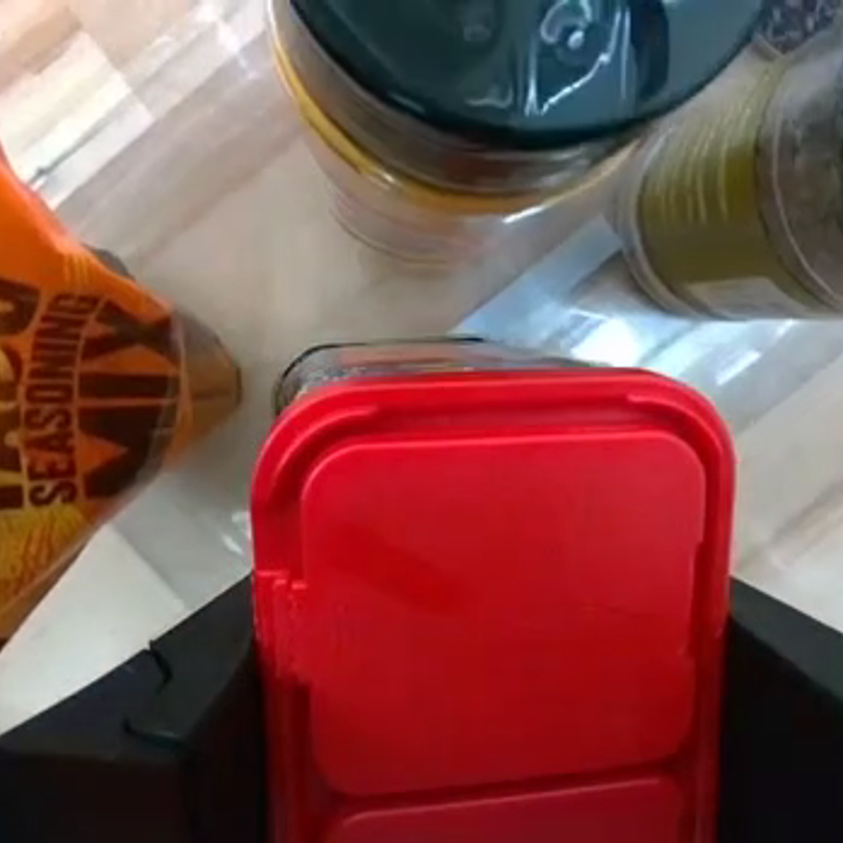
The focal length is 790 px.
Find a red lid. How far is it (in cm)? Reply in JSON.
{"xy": [493, 506], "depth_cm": 7.0}
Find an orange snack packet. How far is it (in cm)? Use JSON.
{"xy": [1, 385], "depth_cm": 9.2}
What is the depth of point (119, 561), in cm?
18.5
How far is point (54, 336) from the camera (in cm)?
10.0
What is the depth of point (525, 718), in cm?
7.4
